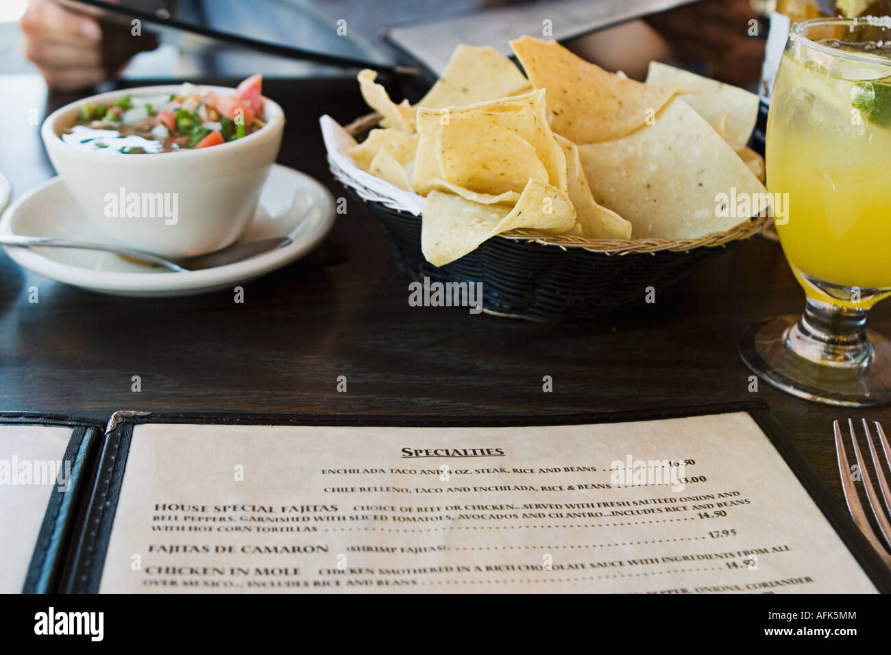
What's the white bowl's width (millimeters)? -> 100 millimetres
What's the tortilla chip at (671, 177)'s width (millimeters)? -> 89 millimetres
